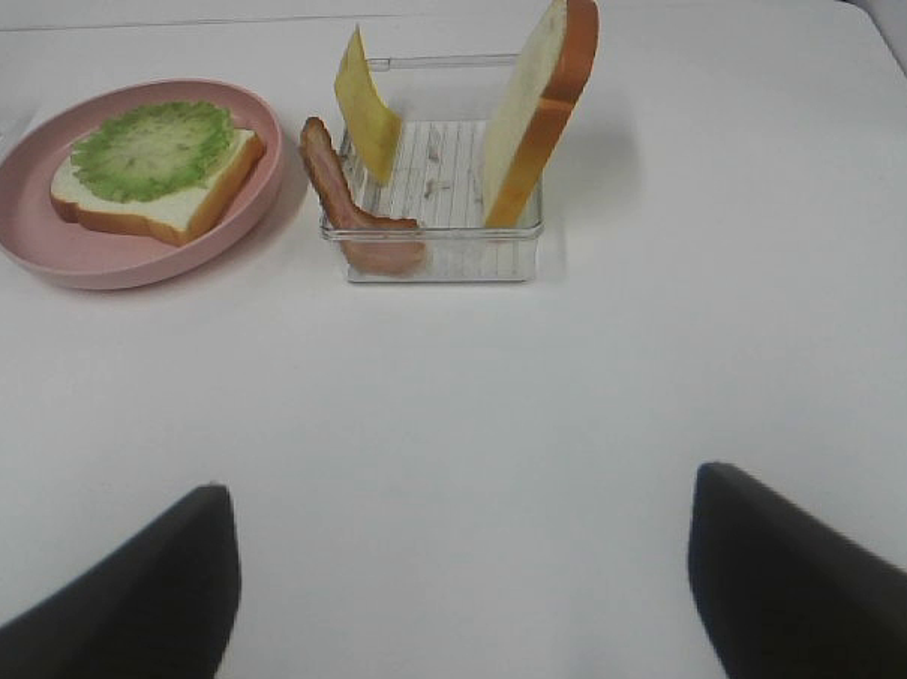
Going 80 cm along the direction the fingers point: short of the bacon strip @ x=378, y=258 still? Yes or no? No
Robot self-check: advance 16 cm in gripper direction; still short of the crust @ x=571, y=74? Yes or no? Yes
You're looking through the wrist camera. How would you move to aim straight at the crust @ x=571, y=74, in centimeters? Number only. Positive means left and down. -7.3, -5.8
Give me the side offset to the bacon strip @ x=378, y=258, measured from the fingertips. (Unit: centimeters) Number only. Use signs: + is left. +3.7
